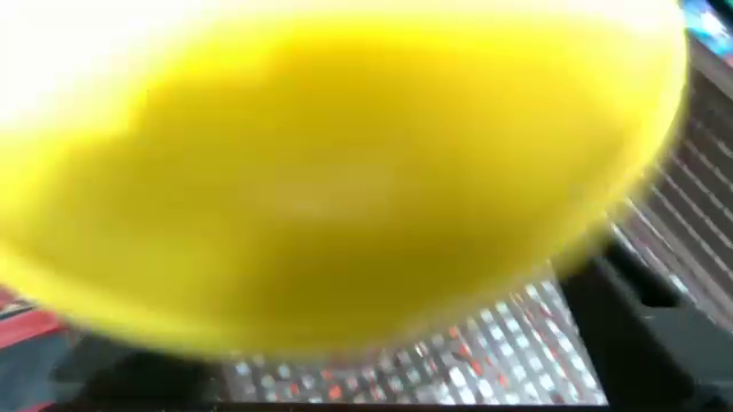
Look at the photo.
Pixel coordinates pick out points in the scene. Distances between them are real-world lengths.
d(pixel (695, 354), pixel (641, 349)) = 0.9 centimeters
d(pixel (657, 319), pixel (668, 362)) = 0.9 centimeters
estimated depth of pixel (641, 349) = 7.5 centimeters
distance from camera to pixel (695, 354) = 6.8 centimeters
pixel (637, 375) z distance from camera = 7.7 centimeters
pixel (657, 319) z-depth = 7.4 centimeters
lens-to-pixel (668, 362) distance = 6.8 centimeters
